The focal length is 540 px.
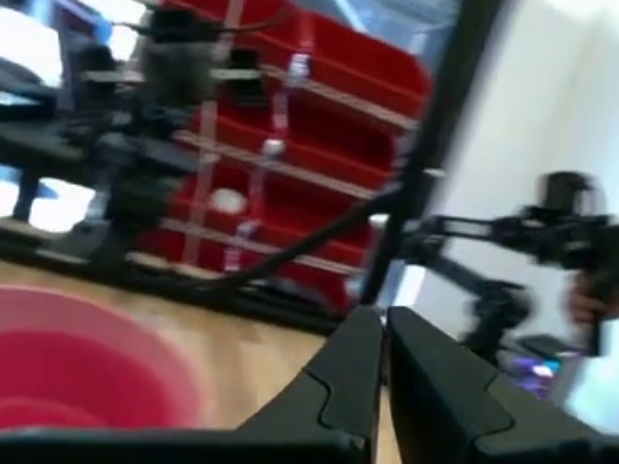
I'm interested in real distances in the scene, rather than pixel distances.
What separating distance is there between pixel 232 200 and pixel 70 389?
1918mm

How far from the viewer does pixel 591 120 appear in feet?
9.308

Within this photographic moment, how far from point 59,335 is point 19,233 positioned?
48.0 centimetres

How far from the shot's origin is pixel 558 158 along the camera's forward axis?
288.1 centimetres

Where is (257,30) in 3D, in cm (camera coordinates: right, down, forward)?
(-19.8, -77.1, 207.8)

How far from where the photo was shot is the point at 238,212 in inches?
87.99

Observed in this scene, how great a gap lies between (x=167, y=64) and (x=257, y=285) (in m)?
0.413

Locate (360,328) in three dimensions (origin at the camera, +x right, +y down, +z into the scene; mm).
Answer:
(9, 17, 92)

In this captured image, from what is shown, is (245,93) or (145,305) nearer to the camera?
(245,93)

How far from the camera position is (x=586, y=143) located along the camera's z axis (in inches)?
112.75

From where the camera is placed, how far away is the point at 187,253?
2212 millimetres

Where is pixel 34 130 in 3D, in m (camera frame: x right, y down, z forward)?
(-0.539, -0.199, 1.074)

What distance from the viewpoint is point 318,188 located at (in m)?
2.334

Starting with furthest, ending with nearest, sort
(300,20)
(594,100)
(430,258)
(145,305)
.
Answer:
(594,100), (300,20), (430,258), (145,305)

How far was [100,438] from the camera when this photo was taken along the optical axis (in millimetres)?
36

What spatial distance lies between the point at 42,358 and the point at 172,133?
16.11 inches

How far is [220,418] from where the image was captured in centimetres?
50.4

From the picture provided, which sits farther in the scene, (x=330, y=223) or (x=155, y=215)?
(x=330, y=223)

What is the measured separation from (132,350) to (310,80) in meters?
1.969

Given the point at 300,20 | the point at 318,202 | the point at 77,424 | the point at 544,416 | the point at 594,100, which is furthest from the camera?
the point at 594,100

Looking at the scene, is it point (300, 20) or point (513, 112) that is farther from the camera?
point (513, 112)

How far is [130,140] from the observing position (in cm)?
69.1
